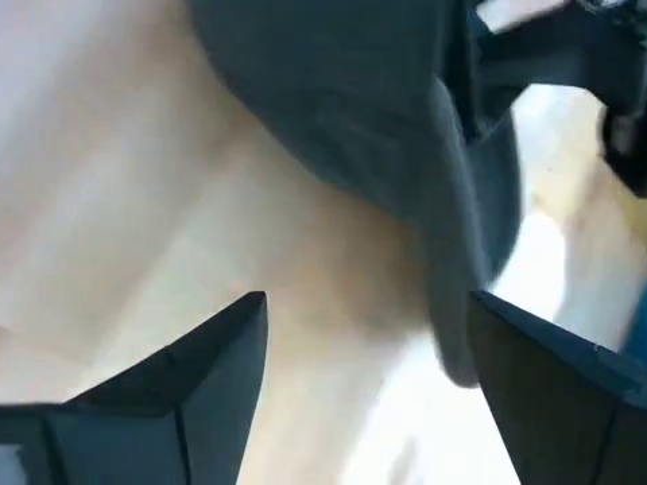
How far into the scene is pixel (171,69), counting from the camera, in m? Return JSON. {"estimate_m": 0.181}
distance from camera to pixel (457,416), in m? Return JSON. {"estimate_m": 0.266}
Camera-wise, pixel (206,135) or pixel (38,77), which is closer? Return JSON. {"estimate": "pixel (38,77)"}
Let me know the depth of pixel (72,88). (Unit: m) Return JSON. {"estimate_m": 0.164}
